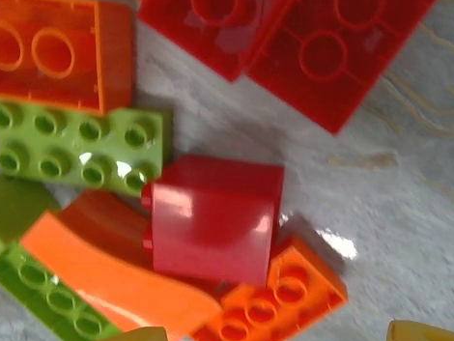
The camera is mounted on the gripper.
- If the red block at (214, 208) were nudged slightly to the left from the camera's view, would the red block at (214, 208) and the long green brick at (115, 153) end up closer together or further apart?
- Closer together.
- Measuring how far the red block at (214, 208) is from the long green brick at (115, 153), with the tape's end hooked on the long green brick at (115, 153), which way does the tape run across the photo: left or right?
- Right.
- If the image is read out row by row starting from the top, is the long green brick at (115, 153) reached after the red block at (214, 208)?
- No.
